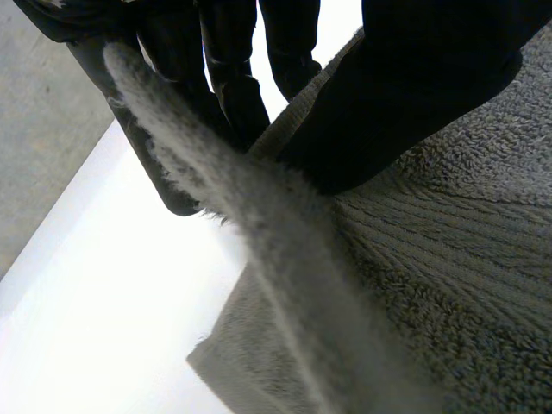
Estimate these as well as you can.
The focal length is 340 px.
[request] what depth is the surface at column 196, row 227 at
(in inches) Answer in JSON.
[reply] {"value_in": 10.4}
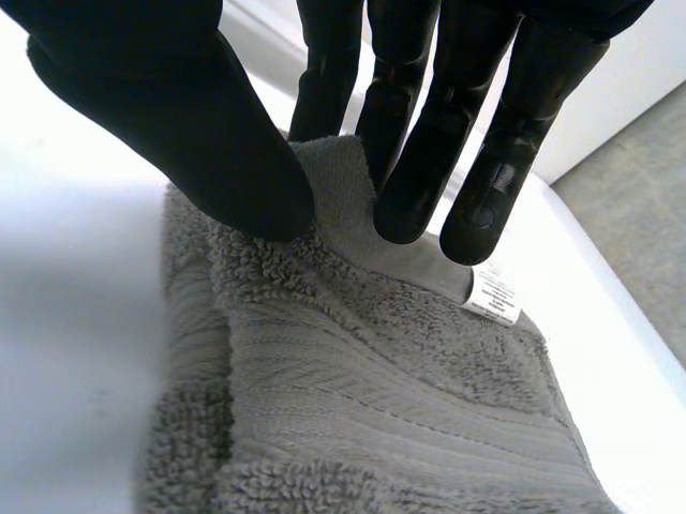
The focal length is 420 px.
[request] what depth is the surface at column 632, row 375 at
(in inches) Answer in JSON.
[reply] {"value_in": 16.4}
